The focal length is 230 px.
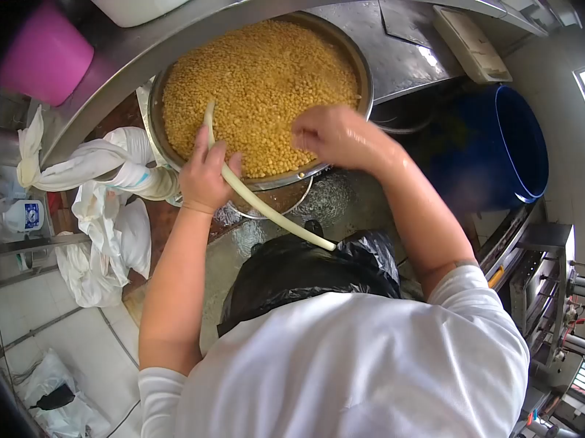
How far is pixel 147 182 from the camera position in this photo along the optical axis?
37.8 cm

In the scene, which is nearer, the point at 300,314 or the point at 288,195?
the point at 300,314

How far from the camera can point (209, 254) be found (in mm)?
1393

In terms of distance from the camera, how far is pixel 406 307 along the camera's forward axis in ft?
0.701

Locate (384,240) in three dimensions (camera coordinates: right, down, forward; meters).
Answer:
(0.266, 0.063, 0.611)

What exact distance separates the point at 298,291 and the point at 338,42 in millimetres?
548

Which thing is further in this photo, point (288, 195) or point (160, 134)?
point (288, 195)

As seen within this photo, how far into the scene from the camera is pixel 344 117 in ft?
0.856

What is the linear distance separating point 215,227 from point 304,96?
39.51 inches

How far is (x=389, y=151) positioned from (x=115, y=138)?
1355 mm

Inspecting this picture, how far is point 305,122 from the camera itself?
293 millimetres

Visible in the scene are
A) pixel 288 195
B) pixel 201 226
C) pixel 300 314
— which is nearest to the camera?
pixel 300 314

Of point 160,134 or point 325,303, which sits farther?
point 160,134

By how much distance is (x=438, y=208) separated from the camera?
0.274 m

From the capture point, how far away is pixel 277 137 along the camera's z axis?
1.352 ft

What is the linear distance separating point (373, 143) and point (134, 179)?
40.3 cm

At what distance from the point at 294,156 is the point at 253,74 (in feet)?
0.700

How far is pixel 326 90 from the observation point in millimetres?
418

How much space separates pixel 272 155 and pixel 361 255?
0.283m

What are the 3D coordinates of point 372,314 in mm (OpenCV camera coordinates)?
(85, 103, 215)

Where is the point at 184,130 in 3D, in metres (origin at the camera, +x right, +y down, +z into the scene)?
(-0.227, -0.186, 0.408)

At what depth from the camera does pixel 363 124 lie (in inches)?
10.37

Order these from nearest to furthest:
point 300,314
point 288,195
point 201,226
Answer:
1. point 300,314
2. point 201,226
3. point 288,195
